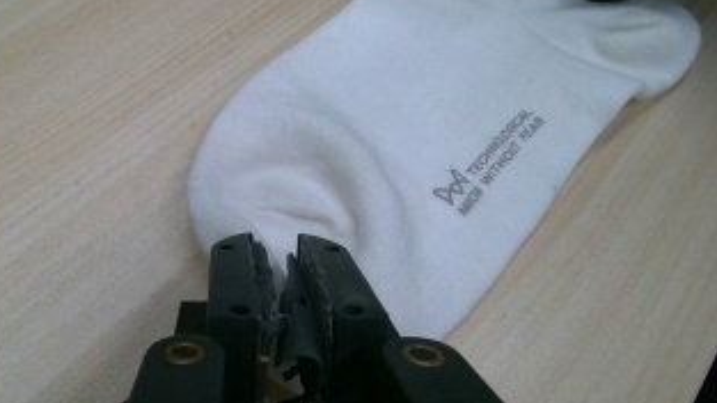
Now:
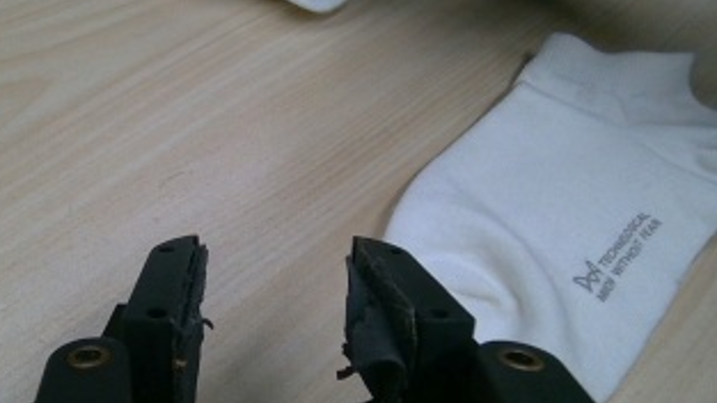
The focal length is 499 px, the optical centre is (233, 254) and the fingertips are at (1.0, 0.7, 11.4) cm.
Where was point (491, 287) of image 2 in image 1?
[324, 205]
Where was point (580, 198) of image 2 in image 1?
[452, 96]
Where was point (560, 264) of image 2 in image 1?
[418, 175]
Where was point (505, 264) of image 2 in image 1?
[344, 177]
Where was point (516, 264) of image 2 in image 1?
[357, 176]
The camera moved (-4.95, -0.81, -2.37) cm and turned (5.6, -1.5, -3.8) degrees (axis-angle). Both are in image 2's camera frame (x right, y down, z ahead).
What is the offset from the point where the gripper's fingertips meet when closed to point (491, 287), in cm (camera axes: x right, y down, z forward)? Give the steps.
Same point in image 1: (324, 205)
Lens distortion: small
Corrected for the turn = (324, 205) rotated by (-5.6, 1.5, 3.8) degrees = (339, 260)
Shift in x = 339 - 491 = -152 px
Pixels from centre = 339 - 233 = 106 px
Depth = (focal length · move right - pixels from centre · move ahead) / shift = (499 · (-4.95) - 106 · (-2.37)) / (-152) = (-2470.05 - (-251.22)) / (-152) = -2218.83 / (-152) = 14.6 cm
Right of the camera = (x - centre x) · depth / focal length = (491 - 233) · 14.6 / 499 = 7.5 cm
Down from the camera = (y - centre y) · depth / focal length = (287 - 254) · 14.6 / 499 = 1.0 cm
Offset = (right, down, depth) - fingertips = (7.5, 1.0, 14.6) - (1.0, 0.7, 11.4) = (6.5, 0.3, 3.2) cm
Between the fingers? no
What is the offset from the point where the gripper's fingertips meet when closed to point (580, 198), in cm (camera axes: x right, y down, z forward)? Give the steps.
Same point in image 1: (452, 96)
Lens distortion: small
Corrected for the turn = (452, 96) rotated by (-5.6, 1.5, 3.8) degrees = (471, 162)
Shift in x = 471 - 580 = -109 px
Pixels from centre = 471 - 233 = 238 px
Depth = (focal length · move right - pixels from centre · move ahead) / shift = (499 · (-4.95) - 238 · (-2.37)) / (-109) = (-2470.05 - (-564.06)) / (-109) = -1905.99 / (-109) = 17.5 cm
Right of the camera = (x - centre x) · depth / focal length = (580 - 233) · 17.5 / 499 = 12.2 cm
Down from the camera = (y - centre y) · depth / focal length = (198 - 254) · 17.5 / 499 = -2.0 cm
Offset = (right, down, depth) - fingertips = (12.2, -2.0, 17.5) - (1.0, 0.7, 11.4) = (11.2, -2.7, 6.1) cm
Between the fingers? no
